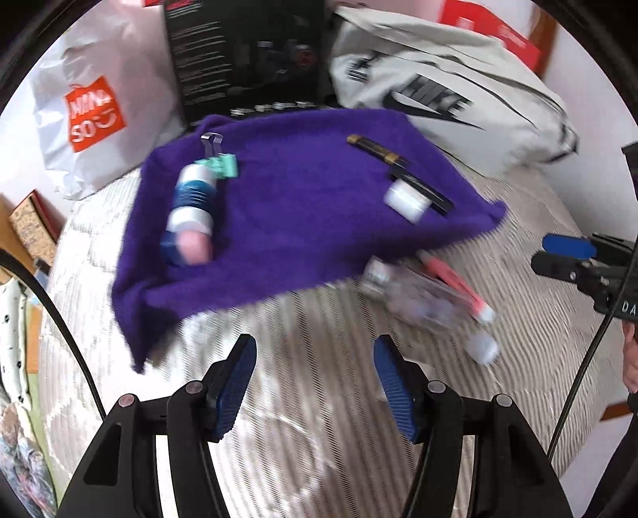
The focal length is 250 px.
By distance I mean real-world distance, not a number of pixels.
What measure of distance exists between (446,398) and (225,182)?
26.1 centimetres

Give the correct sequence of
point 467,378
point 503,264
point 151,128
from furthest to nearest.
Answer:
1. point 151,128
2. point 503,264
3. point 467,378

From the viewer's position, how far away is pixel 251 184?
0.771ft

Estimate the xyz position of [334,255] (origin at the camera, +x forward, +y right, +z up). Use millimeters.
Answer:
(162, 13, 14)

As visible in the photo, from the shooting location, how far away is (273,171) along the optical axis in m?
0.245

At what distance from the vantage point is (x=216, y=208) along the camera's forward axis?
0.691 ft

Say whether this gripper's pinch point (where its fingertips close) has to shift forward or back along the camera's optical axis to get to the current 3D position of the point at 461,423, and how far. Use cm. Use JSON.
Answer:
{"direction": "back", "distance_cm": 7.7}

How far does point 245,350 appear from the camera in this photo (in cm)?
10.1

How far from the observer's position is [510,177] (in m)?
0.293

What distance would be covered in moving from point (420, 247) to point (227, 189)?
19.5 cm

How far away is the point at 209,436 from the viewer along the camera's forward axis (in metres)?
0.060

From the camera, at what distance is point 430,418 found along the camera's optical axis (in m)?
0.062

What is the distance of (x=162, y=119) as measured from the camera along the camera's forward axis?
24.3 cm

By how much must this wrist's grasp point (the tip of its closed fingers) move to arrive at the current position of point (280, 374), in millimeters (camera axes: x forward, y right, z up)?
(29, -23, -34)

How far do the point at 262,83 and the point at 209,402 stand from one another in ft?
1.224

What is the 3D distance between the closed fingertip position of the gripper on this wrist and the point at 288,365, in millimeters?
46

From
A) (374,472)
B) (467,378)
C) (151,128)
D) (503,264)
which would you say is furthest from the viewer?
(151,128)

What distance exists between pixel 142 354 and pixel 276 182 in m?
0.200

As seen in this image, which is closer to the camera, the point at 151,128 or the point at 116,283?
the point at 116,283

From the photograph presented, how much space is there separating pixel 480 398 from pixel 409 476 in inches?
3.31

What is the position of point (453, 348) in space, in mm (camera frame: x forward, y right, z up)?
(169, 111, -58)

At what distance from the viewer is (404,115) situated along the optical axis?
0.263 metres

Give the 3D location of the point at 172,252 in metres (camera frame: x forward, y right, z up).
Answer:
(0.163, -0.108, 0.018)

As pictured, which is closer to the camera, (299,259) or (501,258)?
(299,259)

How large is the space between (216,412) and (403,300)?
0.449 ft

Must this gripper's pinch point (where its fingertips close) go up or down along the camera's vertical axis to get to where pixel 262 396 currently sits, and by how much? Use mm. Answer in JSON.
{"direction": "down", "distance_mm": 48}
